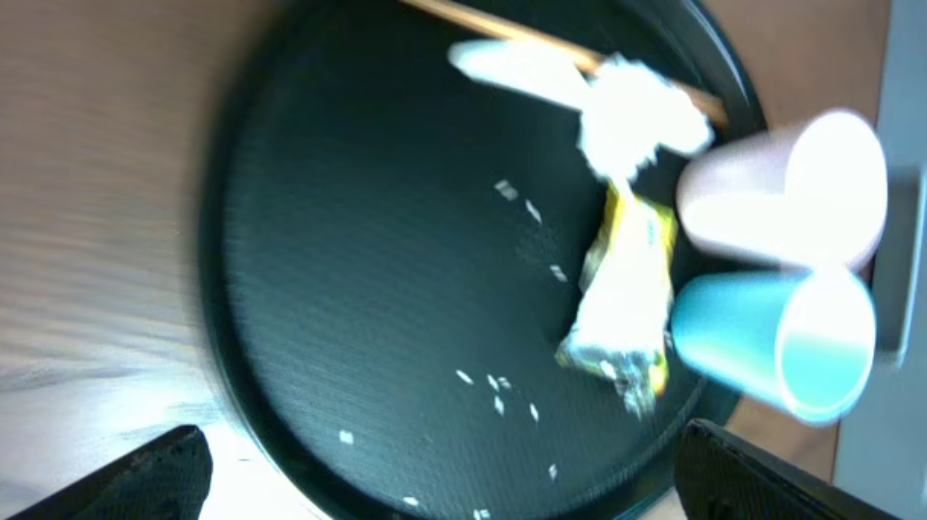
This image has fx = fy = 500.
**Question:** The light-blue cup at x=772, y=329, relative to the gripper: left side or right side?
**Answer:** My answer: right.

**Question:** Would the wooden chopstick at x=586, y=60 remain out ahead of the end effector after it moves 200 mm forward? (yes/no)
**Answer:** yes

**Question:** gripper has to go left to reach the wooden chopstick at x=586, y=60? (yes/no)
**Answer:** no

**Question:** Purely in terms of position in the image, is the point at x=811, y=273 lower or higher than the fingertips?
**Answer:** In the image, the point at x=811, y=273 appears higher than the fingertips.

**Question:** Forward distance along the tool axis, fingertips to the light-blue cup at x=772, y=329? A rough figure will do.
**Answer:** 6 in in the pointing direction.

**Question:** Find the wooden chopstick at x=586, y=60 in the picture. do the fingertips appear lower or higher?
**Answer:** In the picture, the fingertips appear lower than the wooden chopstick at x=586, y=60.

